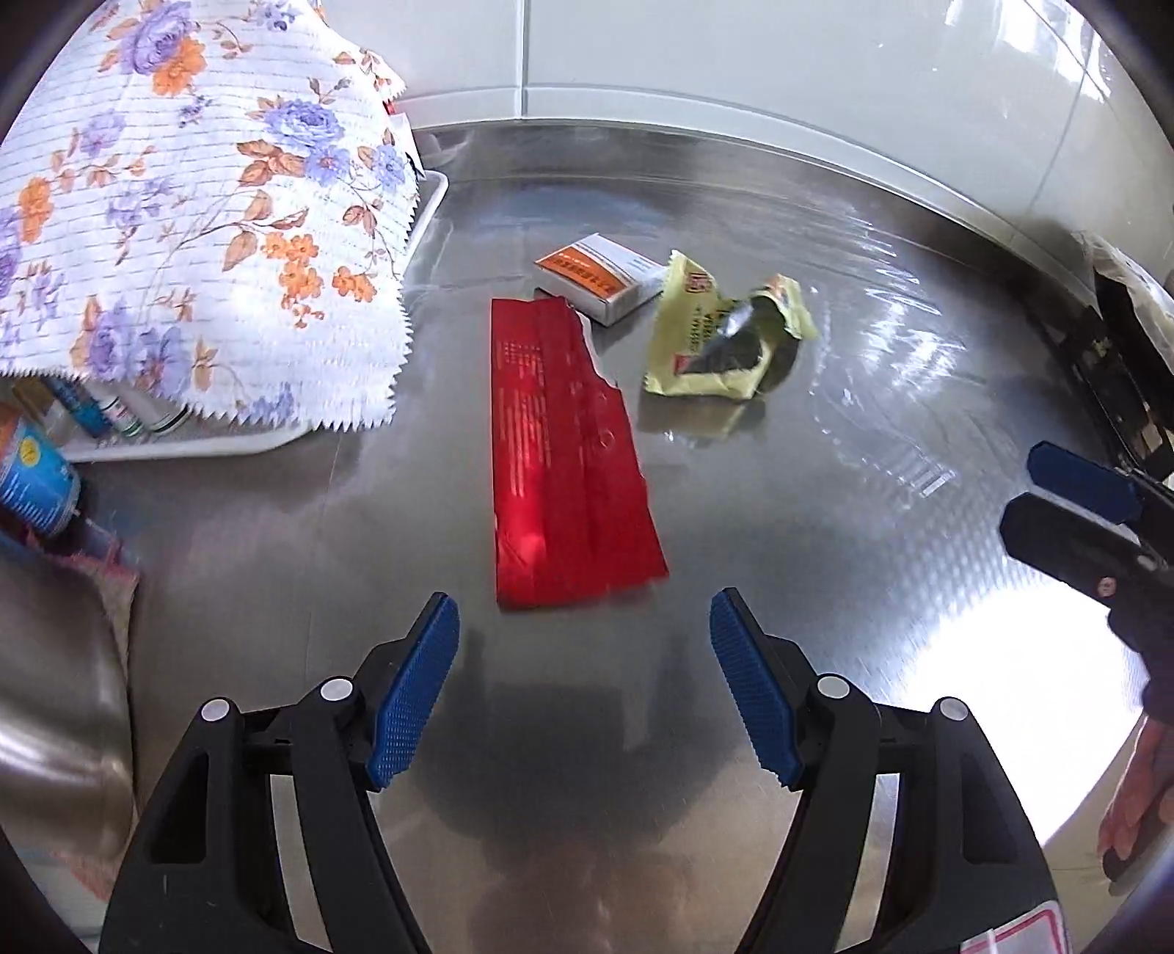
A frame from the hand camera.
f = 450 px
1. For grasp planning: is the width of the flat red wrapper at x=569, y=456 less than 6.4 cm?
yes
2. What camera-frame translation would place the flat red wrapper at x=569, y=456 exactly where the crumpled yellow wrapper at x=723, y=331 is (left/right, up/down, forward/back)? (in centimeters)
6.0 cm right, 5.0 cm up, 0.7 cm forward
